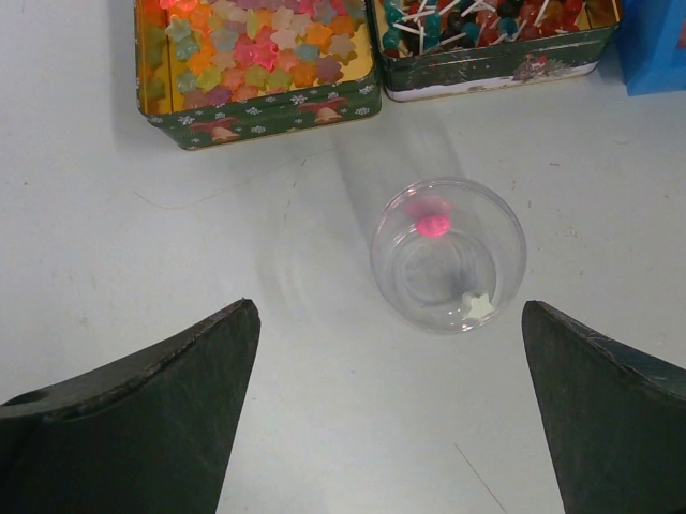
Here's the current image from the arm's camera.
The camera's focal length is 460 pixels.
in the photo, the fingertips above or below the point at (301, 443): above
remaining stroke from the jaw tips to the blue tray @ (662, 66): 20.9 cm
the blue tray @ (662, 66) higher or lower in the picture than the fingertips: higher
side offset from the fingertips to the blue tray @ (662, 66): right 18.2 cm
